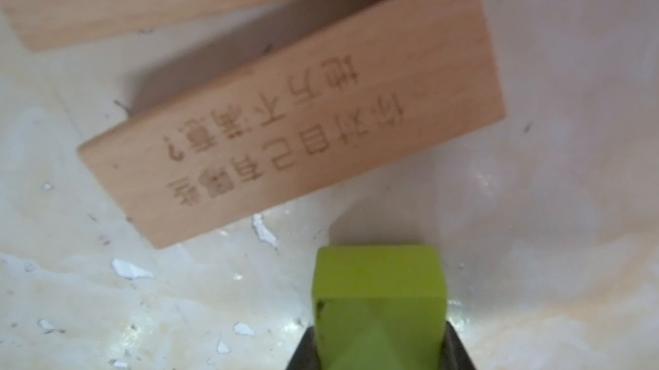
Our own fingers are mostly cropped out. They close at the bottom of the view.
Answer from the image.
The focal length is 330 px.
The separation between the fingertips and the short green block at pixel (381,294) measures 3.0 centimeters.
